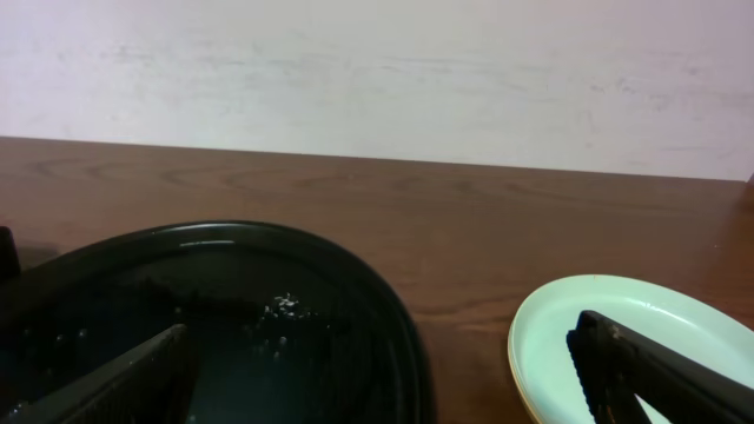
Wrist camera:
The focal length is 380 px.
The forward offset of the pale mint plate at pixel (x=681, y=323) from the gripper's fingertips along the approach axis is 17.1 centimetres.
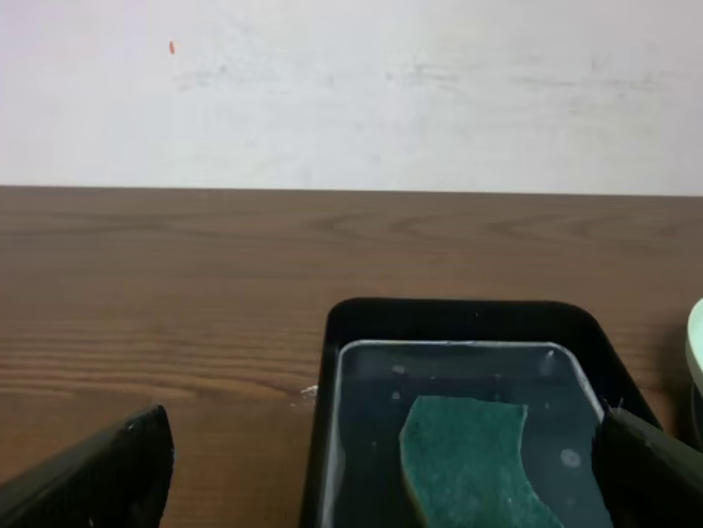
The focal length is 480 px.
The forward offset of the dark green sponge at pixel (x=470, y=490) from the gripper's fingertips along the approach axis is 8.7 centimetres.
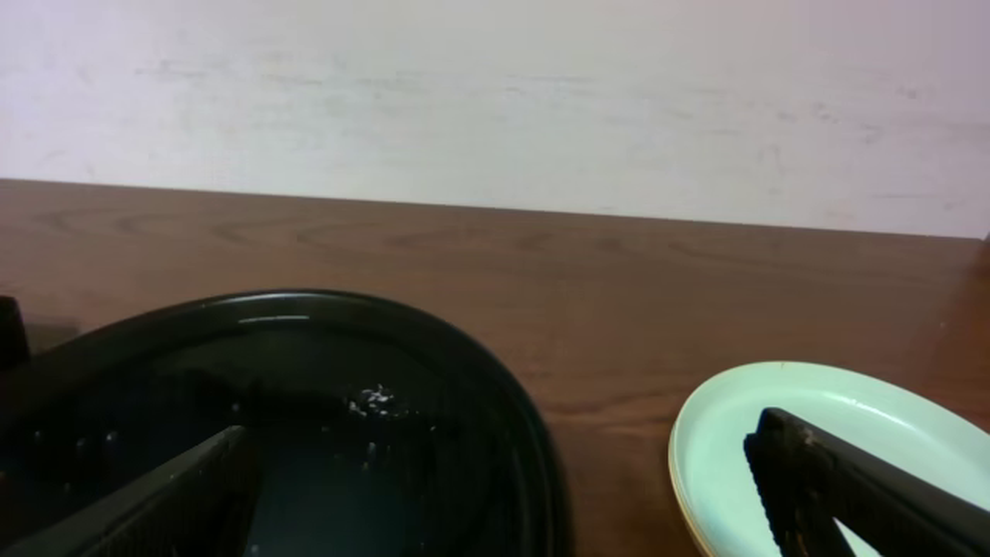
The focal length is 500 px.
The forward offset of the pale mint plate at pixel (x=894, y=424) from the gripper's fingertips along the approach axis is 17.1 centimetres.
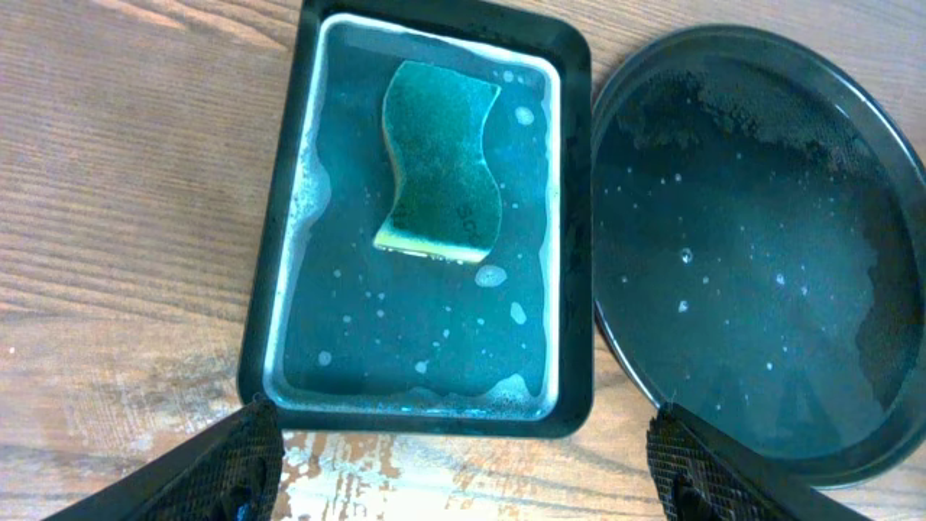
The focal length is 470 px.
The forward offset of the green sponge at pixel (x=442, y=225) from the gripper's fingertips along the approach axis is 18.2 centimetres.
